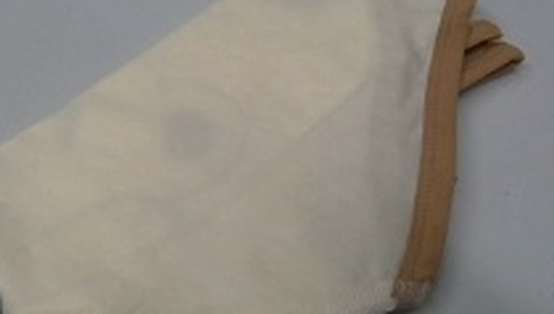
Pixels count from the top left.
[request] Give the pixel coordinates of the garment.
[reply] (228, 175)
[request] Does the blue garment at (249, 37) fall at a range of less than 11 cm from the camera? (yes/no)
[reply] No blue garment in this image
